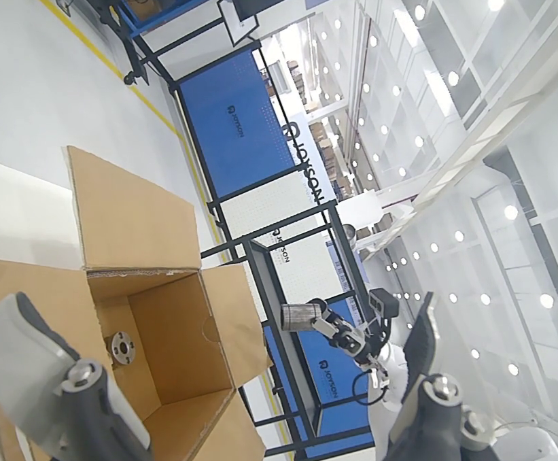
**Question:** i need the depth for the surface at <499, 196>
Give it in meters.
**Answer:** about 5.0 m

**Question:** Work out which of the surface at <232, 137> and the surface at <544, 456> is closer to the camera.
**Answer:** the surface at <544, 456>

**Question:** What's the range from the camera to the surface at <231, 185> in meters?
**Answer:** about 3.5 m

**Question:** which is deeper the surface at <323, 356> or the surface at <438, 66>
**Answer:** the surface at <438, 66>

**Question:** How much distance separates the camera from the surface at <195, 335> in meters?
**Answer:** about 0.6 m

